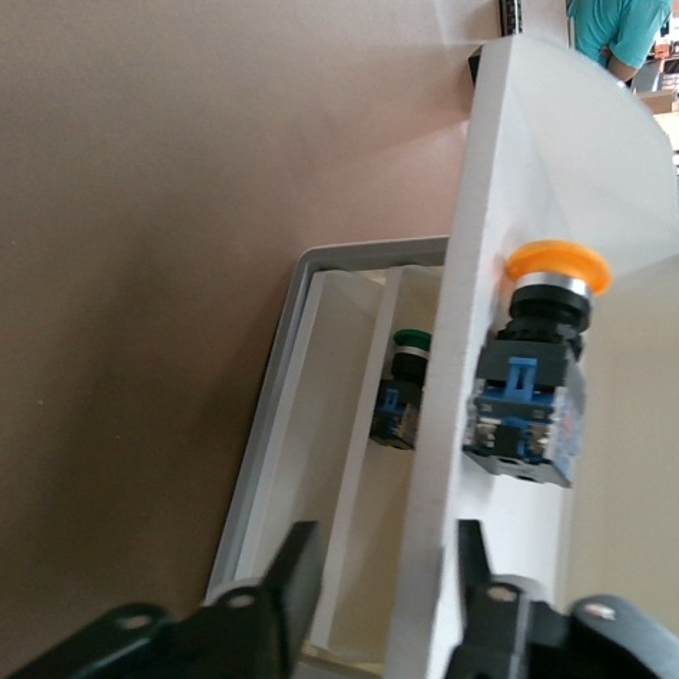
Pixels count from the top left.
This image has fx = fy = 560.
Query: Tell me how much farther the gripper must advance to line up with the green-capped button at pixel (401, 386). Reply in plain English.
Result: Estimated 202 mm.
